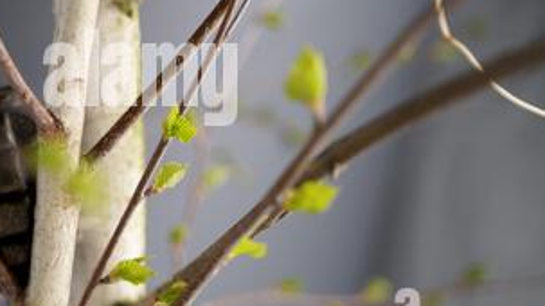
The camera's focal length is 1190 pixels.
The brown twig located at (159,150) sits 466 millimeters from the camera.
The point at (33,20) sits 770 millimeters from the camera.
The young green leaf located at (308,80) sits 370 millimeters from the camera.
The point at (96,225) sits 579 millimeters from the camera.
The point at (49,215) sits 502 millimeters from the camera.
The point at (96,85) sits 579 millimeters from the camera.
